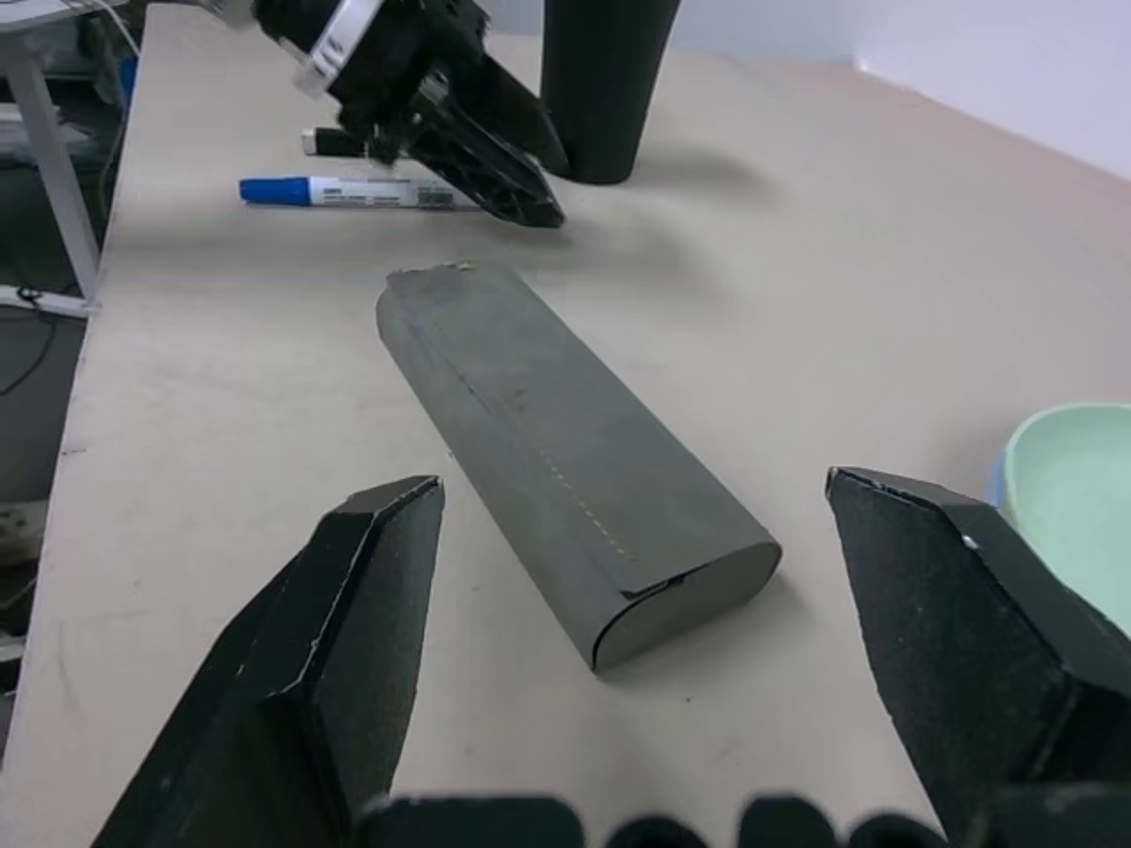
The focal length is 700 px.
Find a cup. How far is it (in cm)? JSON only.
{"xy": [605, 78], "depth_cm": 34.9}
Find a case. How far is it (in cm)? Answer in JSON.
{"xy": [566, 451], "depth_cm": 18.2}
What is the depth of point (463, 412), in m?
0.199
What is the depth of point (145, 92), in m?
0.402
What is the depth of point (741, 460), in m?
0.230
